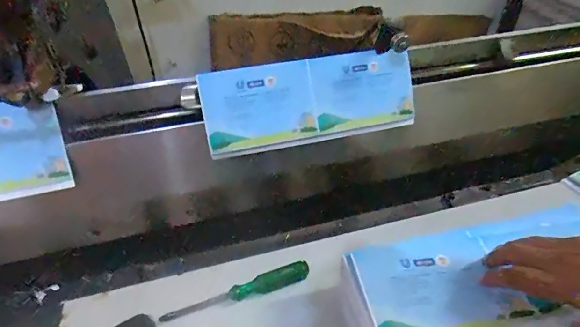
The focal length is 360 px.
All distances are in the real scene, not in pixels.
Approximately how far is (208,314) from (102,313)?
5.09 inches

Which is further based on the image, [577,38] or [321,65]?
[577,38]

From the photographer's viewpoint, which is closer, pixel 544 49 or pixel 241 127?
pixel 241 127

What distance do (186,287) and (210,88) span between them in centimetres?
26.2

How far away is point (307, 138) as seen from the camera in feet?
1.716

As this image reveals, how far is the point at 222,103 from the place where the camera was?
1.618ft

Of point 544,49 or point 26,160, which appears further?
point 544,49

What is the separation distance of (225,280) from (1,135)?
1.085ft

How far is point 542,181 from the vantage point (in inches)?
30.03

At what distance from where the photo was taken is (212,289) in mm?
465

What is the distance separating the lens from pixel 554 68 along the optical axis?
62.5 cm

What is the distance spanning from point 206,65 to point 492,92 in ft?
2.396

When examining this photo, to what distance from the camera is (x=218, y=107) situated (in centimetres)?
49.2

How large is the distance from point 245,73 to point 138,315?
13.12 inches

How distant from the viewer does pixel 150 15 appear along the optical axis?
94.5 centimetres

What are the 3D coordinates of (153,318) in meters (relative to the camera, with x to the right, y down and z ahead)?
(-0.164, 0.185, 0.433)

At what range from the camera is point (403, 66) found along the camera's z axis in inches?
21.15

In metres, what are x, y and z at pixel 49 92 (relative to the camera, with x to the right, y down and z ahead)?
(-0.291, -0.086, 0.439)

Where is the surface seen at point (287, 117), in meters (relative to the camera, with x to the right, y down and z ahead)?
(-0.004, -0.065, 0.519)

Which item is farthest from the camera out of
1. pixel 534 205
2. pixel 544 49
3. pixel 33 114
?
pixel 544 49

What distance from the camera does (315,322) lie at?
44.0 cm

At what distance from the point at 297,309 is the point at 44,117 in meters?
0.397

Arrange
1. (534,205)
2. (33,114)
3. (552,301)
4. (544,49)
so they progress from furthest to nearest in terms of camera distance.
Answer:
(544,49) → (534,205) → (33,114) → (552,301)
